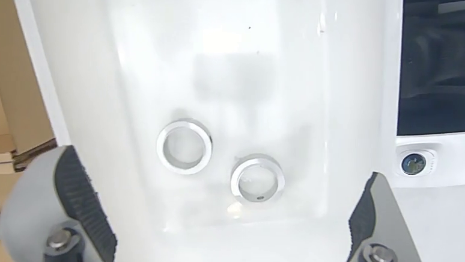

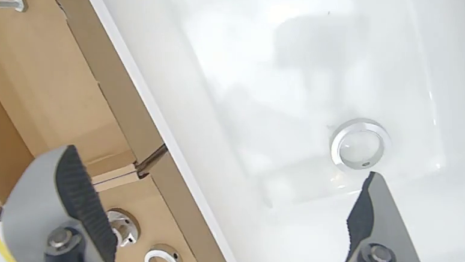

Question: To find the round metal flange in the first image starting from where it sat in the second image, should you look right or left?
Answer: Left.

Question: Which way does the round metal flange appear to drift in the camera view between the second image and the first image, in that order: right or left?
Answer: Left.

